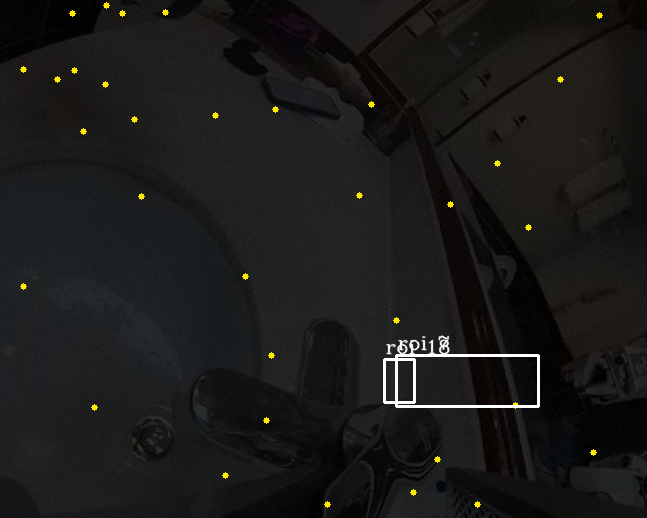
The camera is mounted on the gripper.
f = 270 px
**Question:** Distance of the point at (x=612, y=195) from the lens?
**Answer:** Maybe 966 mm.

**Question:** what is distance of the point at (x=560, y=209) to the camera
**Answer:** Its depth is about 1174 mm.

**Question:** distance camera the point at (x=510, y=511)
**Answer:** Roughly 41 mm from the viewpoint.

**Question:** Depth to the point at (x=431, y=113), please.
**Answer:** Looks like 1157 mm.

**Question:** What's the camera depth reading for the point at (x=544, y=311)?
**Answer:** Estimated at 1300 mm.

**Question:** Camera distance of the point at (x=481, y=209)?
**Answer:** Around 1331 mm.

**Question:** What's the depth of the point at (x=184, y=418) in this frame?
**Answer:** The point at (x=184, y=418) sits about 89 mm away.

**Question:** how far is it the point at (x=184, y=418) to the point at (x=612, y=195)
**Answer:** 1848 mm or so.

